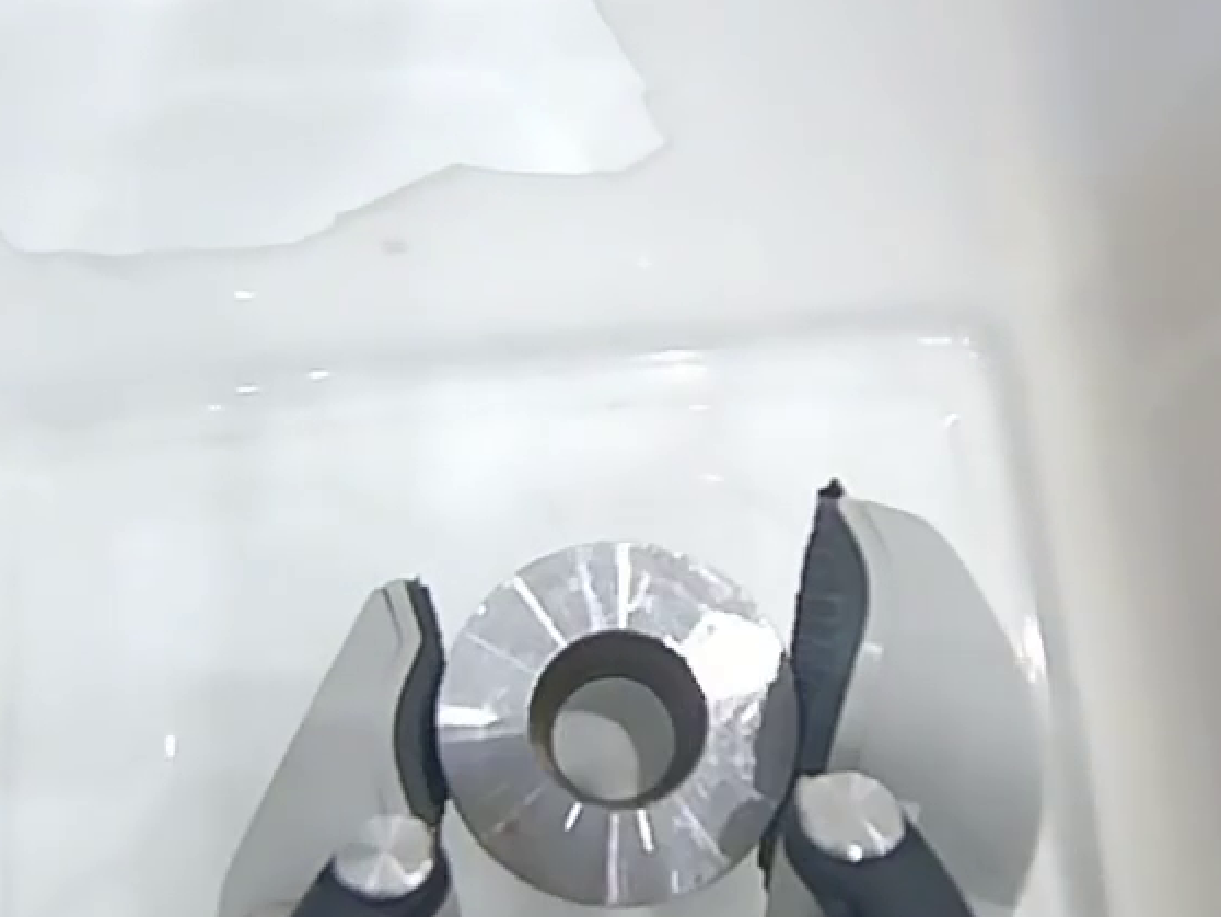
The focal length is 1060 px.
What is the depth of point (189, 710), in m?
0.159
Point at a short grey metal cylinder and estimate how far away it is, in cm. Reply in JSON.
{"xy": [615, 705], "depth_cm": 11.4}
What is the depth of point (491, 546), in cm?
16.4
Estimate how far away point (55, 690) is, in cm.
15.8
